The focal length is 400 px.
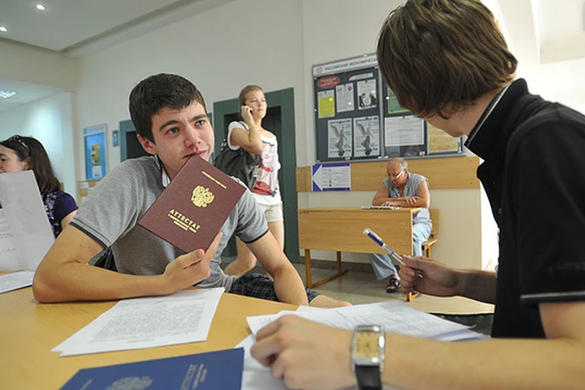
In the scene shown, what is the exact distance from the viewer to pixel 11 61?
6175mm

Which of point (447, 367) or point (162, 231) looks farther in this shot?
point (162, 231)

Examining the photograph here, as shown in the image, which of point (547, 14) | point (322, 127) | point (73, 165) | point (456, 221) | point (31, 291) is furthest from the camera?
point (73, 165)

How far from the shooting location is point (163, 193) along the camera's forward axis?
2.98ft

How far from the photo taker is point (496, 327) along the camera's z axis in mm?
635

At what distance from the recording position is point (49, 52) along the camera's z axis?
6.62 meters

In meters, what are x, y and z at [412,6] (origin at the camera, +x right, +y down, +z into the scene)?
(0.22, -0.34, 0.73)

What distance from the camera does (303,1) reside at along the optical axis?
416 cm

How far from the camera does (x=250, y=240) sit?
1284 mm

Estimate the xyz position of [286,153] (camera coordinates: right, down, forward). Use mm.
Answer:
(-72, -465, 4431)

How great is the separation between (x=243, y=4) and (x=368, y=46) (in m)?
1.81

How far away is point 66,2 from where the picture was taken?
481cm

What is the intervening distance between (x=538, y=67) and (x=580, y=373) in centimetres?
779

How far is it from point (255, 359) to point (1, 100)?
9.43 metres

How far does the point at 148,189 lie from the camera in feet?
3.79

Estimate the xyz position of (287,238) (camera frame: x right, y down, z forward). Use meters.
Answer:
(-0.06, 0.50, 4.52)

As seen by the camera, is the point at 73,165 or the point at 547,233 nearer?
the point at 547,233

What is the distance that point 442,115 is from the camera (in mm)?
779

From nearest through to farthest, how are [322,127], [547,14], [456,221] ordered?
[456,221] → [322,127] → [547,14]

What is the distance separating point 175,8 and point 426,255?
14.1 ft

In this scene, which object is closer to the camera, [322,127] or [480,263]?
[480,263]

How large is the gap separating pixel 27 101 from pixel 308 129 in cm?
667

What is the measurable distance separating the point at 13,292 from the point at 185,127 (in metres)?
0.65
